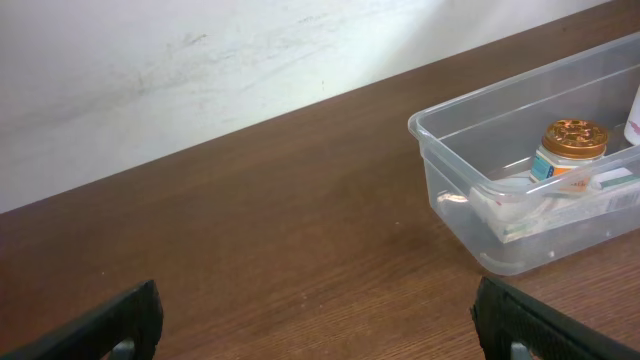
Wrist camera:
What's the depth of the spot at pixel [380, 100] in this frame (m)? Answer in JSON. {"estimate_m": 0.564}
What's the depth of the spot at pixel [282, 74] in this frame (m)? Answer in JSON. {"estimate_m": 0.584}
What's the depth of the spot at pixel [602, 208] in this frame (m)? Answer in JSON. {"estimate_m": 0.224}
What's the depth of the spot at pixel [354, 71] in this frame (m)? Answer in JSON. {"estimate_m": 0.613}
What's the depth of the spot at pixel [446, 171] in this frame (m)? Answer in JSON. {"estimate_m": 0.254}
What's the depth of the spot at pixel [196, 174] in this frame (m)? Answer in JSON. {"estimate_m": 0.515}
